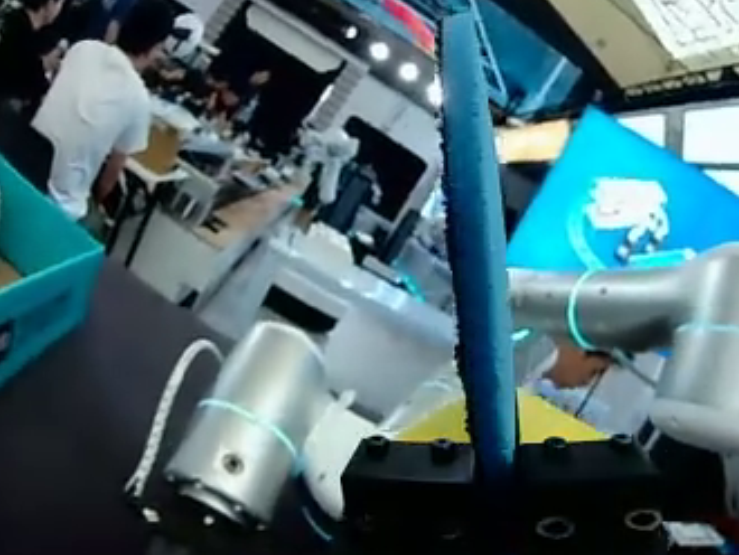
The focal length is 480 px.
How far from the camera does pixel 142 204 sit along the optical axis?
83.52 inches

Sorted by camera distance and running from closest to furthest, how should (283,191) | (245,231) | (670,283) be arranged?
(670,283) < (245,231) < (283,191)

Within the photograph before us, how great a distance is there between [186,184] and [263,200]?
5.638ft

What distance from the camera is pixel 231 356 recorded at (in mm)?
425

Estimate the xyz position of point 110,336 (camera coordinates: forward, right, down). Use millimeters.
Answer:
(701, -436, 109)

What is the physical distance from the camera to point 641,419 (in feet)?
5.079

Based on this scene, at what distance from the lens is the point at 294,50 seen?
6290 millimetres

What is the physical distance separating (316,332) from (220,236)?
4.012ft

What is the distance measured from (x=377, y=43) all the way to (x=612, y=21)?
3395mm

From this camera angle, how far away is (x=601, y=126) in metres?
1.433

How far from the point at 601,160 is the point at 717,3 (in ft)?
14.053

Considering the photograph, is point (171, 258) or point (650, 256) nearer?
point (650, 256)

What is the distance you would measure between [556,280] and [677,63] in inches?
246.61

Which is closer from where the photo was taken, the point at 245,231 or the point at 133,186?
the point at 133,186

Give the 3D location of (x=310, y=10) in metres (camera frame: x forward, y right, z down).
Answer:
(6.133, -1.076, -3.787)

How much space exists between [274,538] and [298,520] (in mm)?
64

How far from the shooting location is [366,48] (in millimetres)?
6387

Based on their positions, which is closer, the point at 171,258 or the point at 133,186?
the point at 133,186

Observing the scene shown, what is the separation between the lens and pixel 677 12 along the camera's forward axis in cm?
402.9

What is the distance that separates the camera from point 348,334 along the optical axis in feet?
11.323

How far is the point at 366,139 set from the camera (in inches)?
256.05

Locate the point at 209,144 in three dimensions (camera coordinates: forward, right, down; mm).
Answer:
(3482, -1300, -971)

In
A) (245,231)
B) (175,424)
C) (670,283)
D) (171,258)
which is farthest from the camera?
(245,231)
